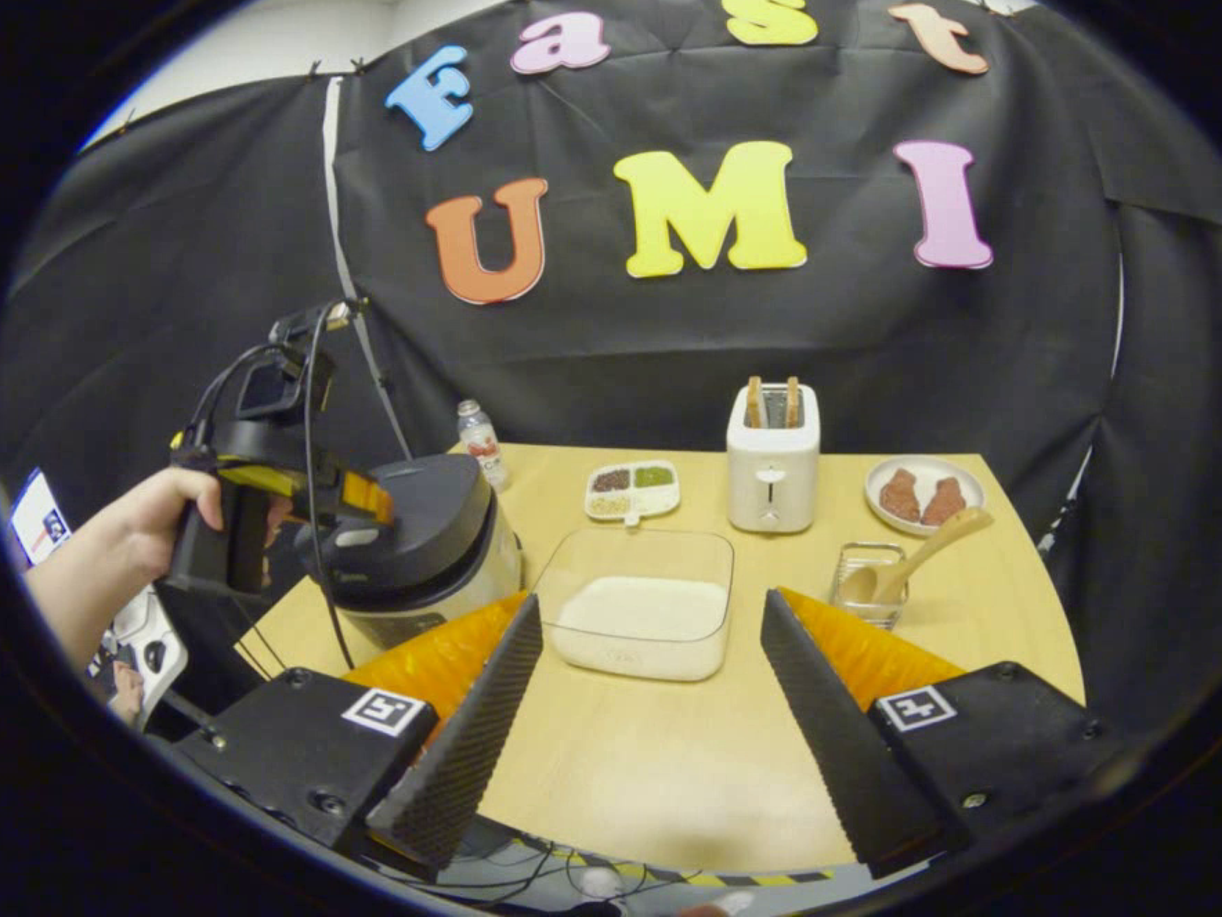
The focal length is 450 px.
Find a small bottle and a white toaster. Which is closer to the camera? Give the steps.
Small bottle: at (474, 421), depth ≈ 77.4 cm
White toaster: at (776, 451), depth ≈ 55.8 cm
Compare the depths: 55.8 < 77.4
Closer to the camera: white toaster
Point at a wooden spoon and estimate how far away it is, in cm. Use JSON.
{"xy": [874, 582], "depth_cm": 39.1}
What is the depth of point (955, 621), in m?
0.388
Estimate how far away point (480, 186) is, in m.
0.830
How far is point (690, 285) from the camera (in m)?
0.854
